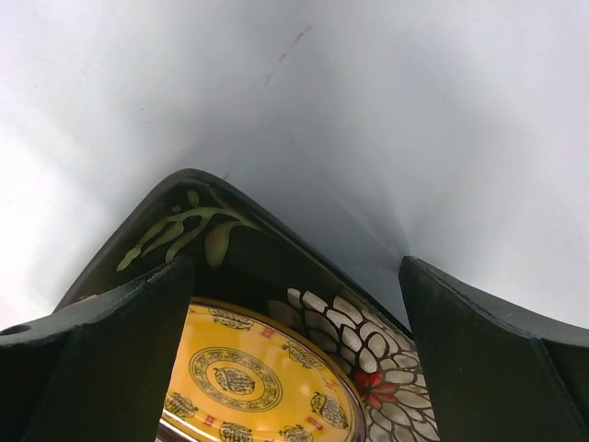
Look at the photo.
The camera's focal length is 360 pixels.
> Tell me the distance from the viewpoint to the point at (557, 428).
64 millimeters
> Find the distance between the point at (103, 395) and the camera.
82 millimeters
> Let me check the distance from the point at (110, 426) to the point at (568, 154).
152 millimeters
